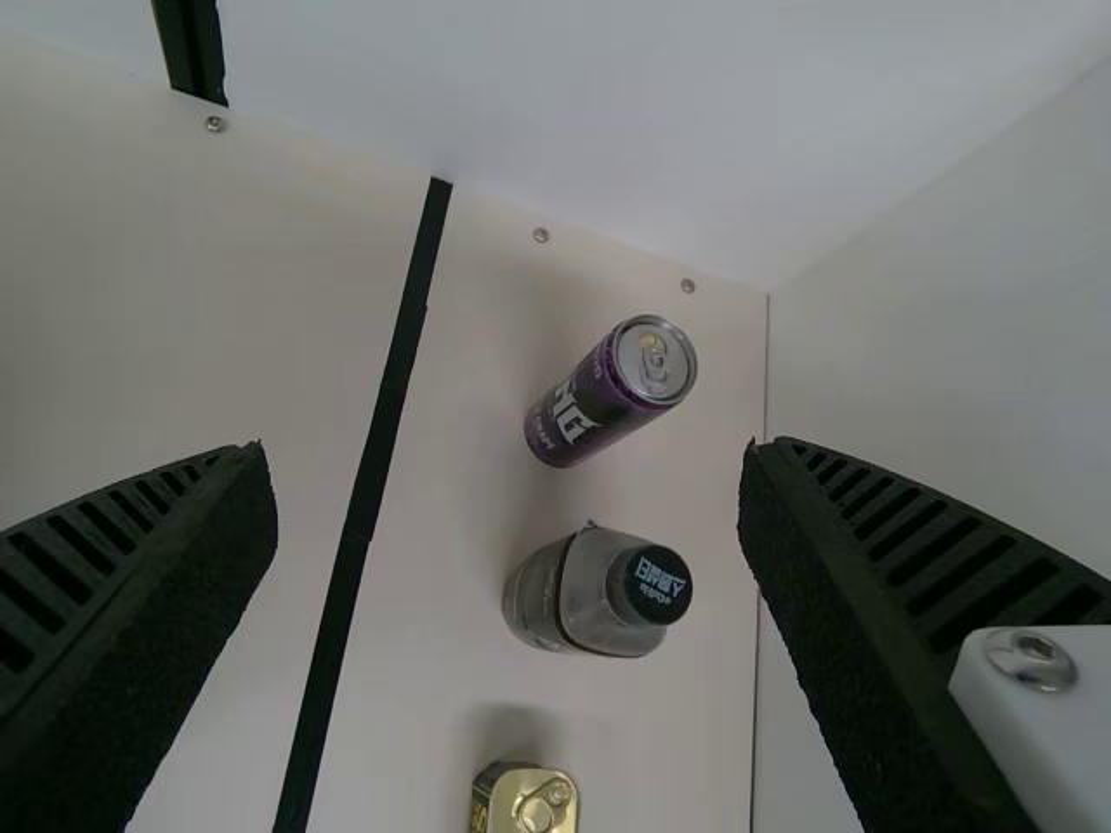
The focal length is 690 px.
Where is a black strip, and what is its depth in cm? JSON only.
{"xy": [374, 469], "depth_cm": 46.1}
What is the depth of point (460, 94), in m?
0.469
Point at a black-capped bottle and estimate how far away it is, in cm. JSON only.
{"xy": [599, 592], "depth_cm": 34.3}
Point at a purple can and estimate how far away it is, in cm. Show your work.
Pixel: (608, 391)
Opposite edges: (579, 363), (640, 426)
Size in the image = √((640 − 579)² + (426 − 363)²) = 88 px
True size ≈ 5.3 cm
Distance = focal length × true size ÷ size in the image = 690 × 5.3 ÷ 88 = 41.6 cm
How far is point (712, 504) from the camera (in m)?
0.548
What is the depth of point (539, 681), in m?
0.457
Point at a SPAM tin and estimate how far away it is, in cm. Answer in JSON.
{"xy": [523, 800], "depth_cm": 38.7}
